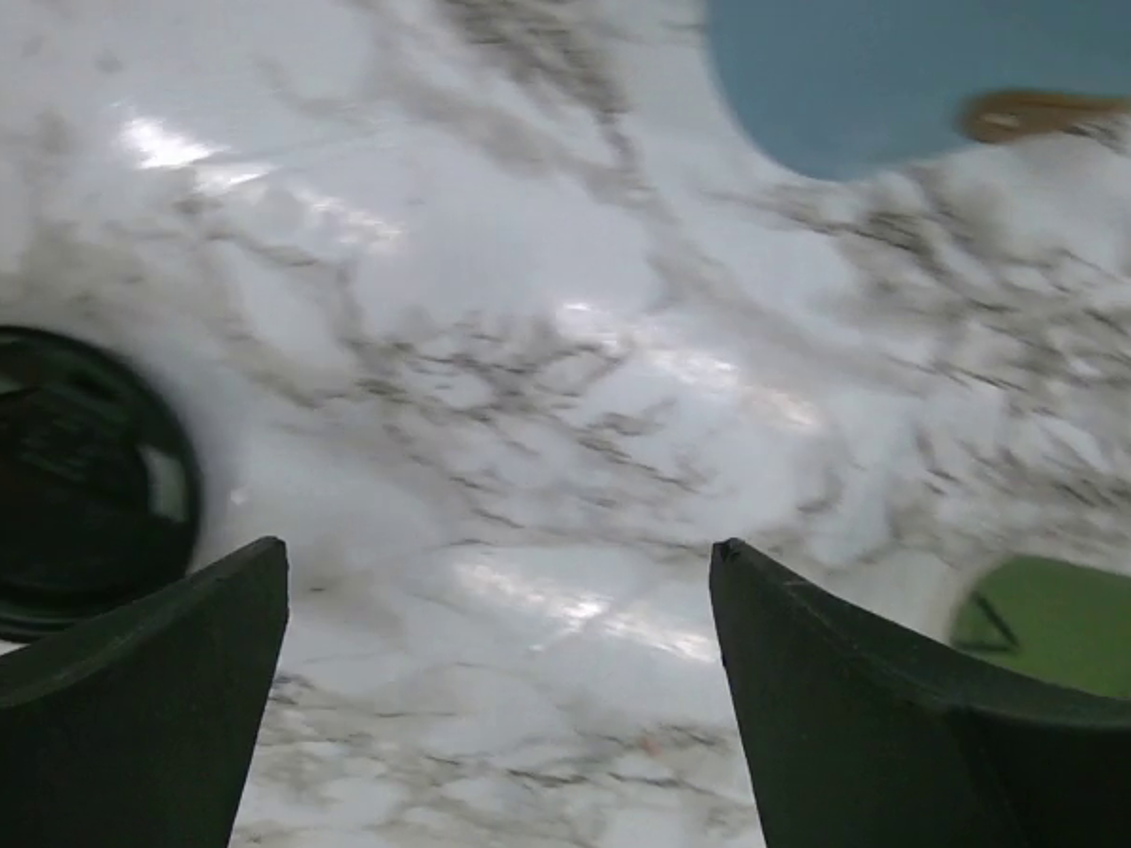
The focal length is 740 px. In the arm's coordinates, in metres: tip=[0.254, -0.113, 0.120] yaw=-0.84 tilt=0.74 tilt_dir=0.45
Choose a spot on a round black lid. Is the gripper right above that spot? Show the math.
Round black lid: pixel (61, 477)
Where the gripper would land: (434, 469)
Gap right in the picture ≈ -0.108 m
Gap up in the picture ≈ 0.005 m
Picture right, in the arm's axes = (cos(yaw), sin(yaw)) = (cos(-0.84), sin(-0.84)) = (0.667, -0.745)
Picture up, in the arm's axes = (-sin(yaw), cos(yaw)) = (0.745, 0.667)
Move = gap right · picture right + gap up · picture up = -0.108 · (0.667, -0.745) + 0.005 · (0.745, 0.667) = (-0.068, 0.084) m
New position = tip + move = (0.254, -0.113) + (-0.068, 0.084) = (0.186, -0.029) m
Length of the move = √((-0.068)² + 0.084²) = 0.108 m
Lined up (within 0.02 m)? 0.108 ≥ 0.02, so no
